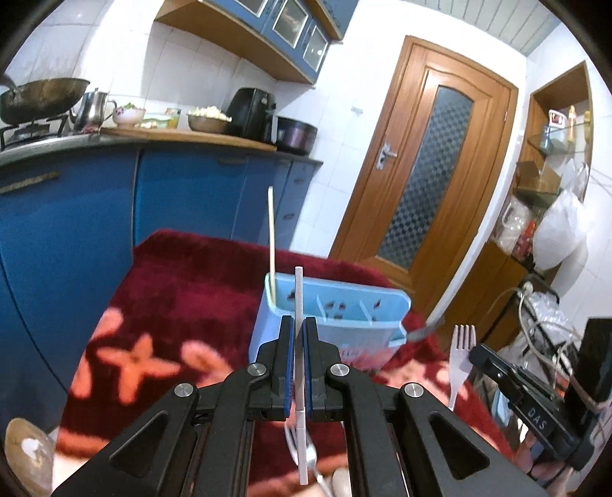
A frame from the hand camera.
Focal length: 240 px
**Question:** Measure the straight-line distance from the surface at 361,202 to the surface at 301,74. Use a full sentence.
**Answer:** The straight-line distance between the surface at 361,202 and the surface at 301,74 is 93 centimeters.

**Question:** Let me know whether the surface at 268,131 is farther from the camera than 50 centimeters. Yes or no?
**Answer:** Yes.

**Question:** Can you tell how far the surface at 301,74 is from the camera? Tell me briefly.
**Answer:** The camera depth at the surface at 301,74 is 112 centimeters.

